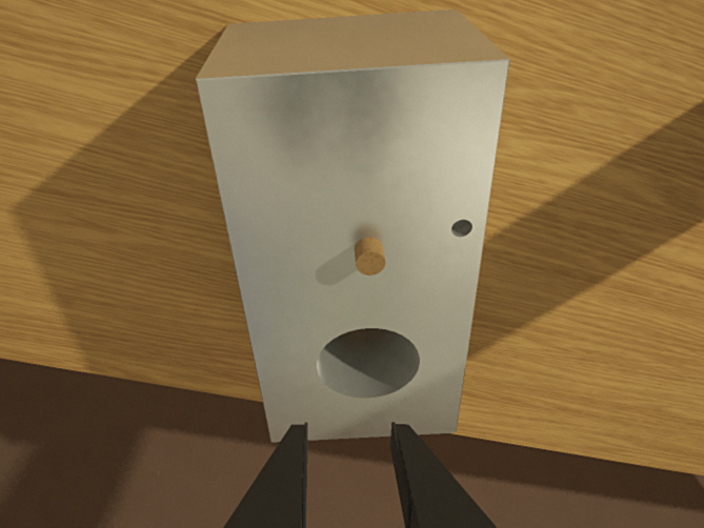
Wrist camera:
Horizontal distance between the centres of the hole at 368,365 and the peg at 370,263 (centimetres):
6.9
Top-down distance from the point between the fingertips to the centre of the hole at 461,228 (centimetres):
5.0
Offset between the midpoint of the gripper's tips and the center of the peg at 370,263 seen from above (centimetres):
1.2
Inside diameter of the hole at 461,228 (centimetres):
0.8
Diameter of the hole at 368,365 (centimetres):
4.9
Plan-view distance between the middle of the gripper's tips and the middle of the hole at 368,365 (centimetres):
6.8
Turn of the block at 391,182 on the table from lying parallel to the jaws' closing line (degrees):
85
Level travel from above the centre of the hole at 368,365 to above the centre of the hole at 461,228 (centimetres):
8.5
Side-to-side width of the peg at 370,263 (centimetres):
1.2
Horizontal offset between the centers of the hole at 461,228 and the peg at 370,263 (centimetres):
3.7
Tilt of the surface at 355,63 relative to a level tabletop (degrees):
90
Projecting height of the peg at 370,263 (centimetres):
1.0
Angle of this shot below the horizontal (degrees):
52
